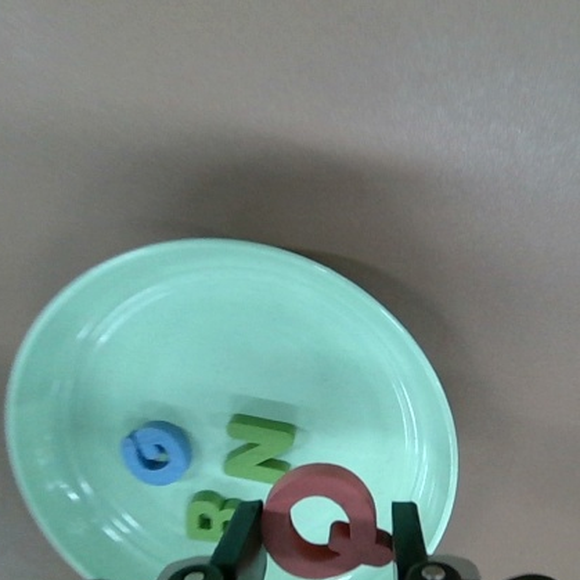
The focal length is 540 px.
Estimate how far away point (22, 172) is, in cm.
22.5
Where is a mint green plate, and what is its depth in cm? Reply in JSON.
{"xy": [187, 332], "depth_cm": 23.8}
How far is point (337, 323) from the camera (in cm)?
23.1
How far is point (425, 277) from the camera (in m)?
0.228
